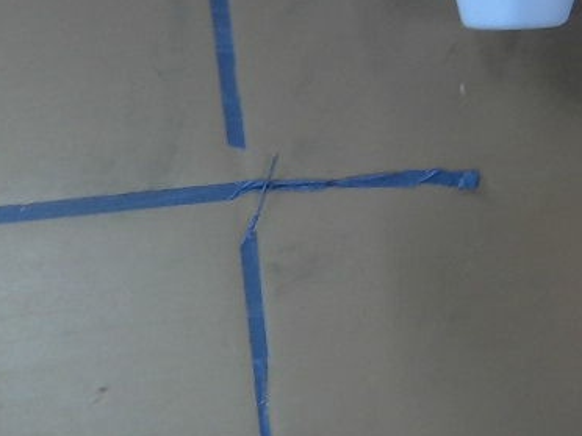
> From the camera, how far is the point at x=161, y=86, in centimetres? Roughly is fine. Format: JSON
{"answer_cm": 40}
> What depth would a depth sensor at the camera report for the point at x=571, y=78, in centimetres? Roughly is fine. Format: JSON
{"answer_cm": 40}
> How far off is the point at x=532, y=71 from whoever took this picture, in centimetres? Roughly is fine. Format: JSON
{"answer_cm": 40}
